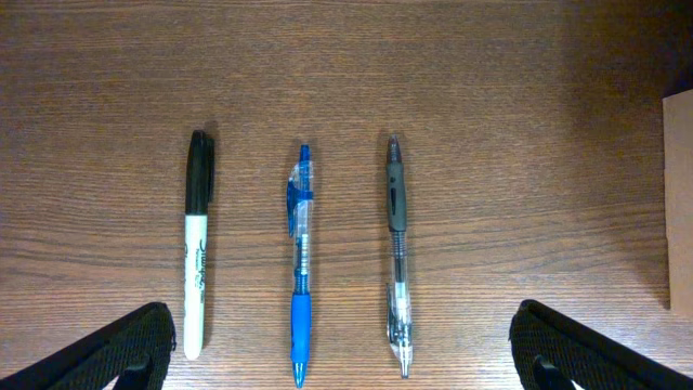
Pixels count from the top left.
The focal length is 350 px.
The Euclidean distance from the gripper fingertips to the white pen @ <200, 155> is 152 millimeters.
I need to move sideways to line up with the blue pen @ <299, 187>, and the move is 28 millimeters left.
